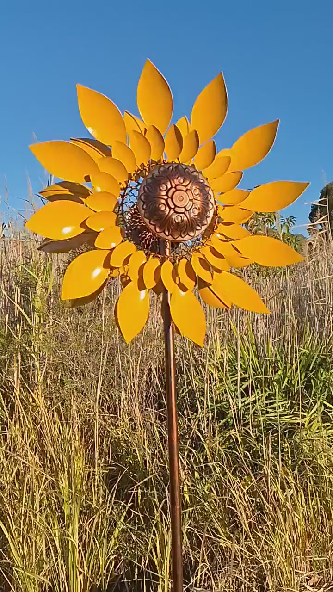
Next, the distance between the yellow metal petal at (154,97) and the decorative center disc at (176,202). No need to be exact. around 26 centimeters
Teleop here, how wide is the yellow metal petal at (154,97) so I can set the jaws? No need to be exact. around 8 centimeters
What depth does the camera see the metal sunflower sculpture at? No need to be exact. around 136 centimeters
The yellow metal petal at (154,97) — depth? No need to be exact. around 144 centimeters
